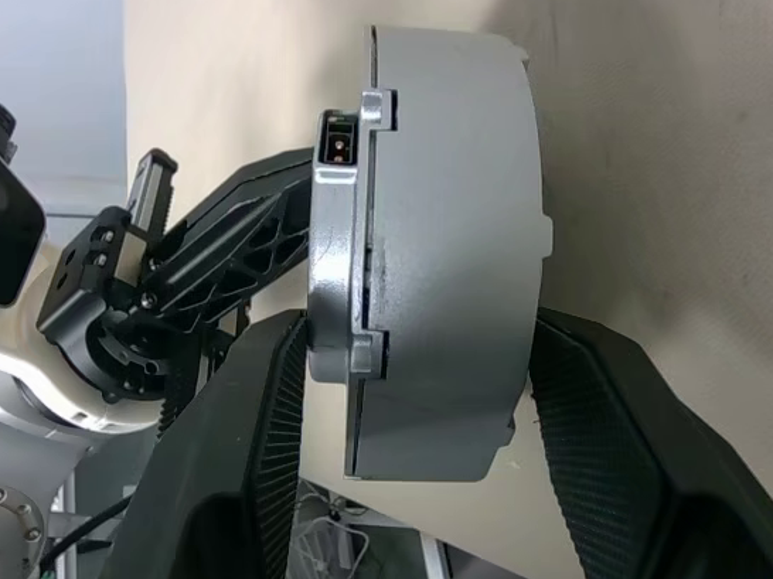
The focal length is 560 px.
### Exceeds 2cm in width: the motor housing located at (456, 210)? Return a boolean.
True

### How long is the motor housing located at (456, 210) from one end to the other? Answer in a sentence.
My estimate is 8.0cm.

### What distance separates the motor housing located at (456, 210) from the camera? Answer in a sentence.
The motor housing located at (456, 210) sits about 8.0cm away.

